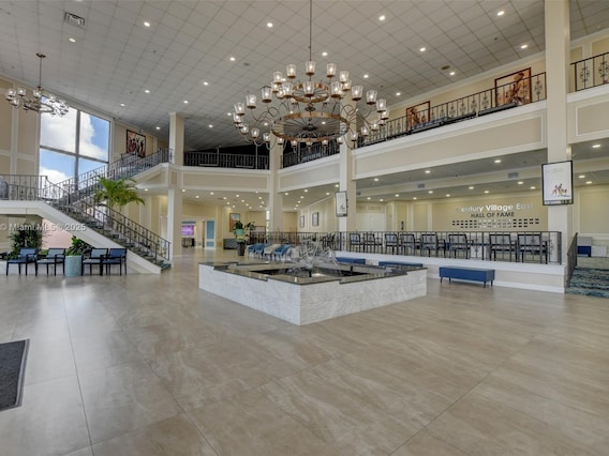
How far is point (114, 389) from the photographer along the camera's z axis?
7.86 ft

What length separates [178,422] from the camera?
1.99 m

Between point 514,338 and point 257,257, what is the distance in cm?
1195

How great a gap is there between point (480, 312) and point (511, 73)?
9138mm

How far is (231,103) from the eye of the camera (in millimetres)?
13054

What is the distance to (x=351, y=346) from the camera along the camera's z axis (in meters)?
3.45

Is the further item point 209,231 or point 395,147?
point 209,231

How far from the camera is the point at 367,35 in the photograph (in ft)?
28.1

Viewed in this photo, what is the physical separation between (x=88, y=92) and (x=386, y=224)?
16.0 metres

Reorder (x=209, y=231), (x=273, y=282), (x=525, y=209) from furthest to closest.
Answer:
(x=209, y=231) → (x=525, y=209) → (x=273, y=282)

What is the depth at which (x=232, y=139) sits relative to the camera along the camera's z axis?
17836 mm

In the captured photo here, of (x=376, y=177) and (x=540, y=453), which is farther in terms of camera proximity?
(x=376, y=177)

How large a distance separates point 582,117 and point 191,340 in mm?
9109

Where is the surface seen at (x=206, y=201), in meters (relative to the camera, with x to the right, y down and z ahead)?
(-6.76, -1.80, 20.29)

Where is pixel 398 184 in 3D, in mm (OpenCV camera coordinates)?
(4154, -1940, 13615)

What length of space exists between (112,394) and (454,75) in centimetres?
1289

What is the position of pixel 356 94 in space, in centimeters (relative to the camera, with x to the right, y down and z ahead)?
(97, -252, 573)

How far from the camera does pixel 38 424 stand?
75.7 inches

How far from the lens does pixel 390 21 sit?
801 centimetres

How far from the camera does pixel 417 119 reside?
1240 cm

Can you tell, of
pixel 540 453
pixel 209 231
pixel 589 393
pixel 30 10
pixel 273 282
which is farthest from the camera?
pixel 209 231

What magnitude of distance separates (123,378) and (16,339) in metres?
2.08
